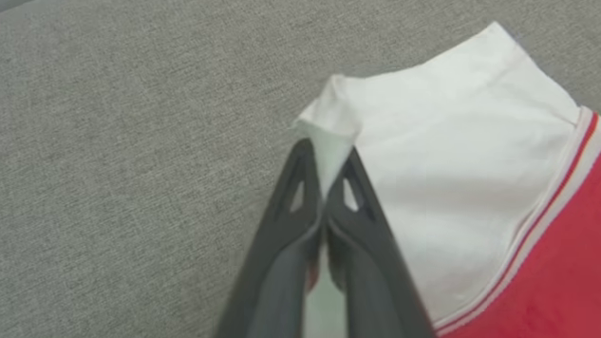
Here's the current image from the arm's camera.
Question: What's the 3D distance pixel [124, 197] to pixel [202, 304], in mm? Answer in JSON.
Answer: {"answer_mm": 60}

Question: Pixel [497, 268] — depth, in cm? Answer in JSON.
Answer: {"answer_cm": 16.9}

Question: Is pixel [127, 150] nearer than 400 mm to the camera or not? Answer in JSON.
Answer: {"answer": true}

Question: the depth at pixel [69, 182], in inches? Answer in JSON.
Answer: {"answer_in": 8.4}

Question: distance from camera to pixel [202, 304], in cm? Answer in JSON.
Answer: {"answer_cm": 19.6}

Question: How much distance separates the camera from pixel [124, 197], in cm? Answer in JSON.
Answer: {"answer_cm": 21.1}

